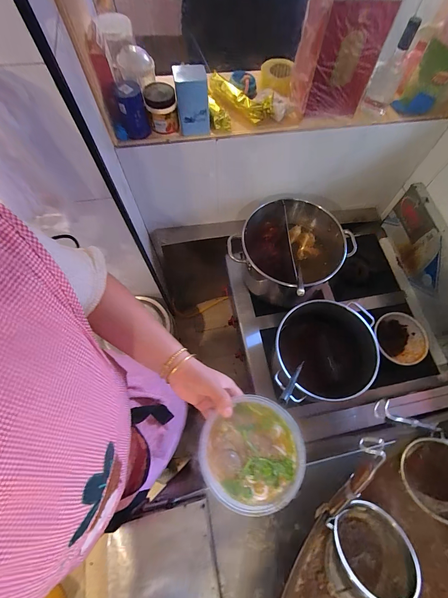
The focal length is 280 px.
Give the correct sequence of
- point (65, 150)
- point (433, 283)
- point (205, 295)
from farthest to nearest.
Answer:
point (205, 295) > point (433, 283) > point (65, 150)

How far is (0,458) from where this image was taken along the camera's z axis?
0.616ft

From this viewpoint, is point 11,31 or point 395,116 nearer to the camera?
point 11,31

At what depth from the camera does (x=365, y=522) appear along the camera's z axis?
0.46 m

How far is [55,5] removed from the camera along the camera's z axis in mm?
496

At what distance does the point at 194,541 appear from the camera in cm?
47.2

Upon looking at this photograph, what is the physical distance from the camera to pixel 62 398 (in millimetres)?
230

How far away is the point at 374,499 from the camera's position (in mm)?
472

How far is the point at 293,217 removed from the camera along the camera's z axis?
100.4 cm

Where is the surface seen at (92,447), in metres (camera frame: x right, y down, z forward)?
(-0.120, 0.137, 0.258)

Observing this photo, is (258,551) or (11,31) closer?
(11,31)

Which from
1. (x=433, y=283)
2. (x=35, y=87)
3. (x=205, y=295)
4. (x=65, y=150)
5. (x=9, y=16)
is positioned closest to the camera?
(x=9, y=16)

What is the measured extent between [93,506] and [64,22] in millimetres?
735

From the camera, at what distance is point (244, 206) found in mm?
1049

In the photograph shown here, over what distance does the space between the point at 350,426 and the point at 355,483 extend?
1.569 ft

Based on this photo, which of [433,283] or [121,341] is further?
[433,283]

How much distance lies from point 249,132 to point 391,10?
1.228 feet

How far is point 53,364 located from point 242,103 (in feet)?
2.63

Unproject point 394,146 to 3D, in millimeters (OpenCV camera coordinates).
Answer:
(541, -477, 856)

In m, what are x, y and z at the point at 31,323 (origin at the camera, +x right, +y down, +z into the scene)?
(-0.138, 0.018, 0.210)

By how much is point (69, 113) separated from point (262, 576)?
881 millimetres

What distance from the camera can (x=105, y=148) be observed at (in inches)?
27.87

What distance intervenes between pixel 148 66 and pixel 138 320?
631mm
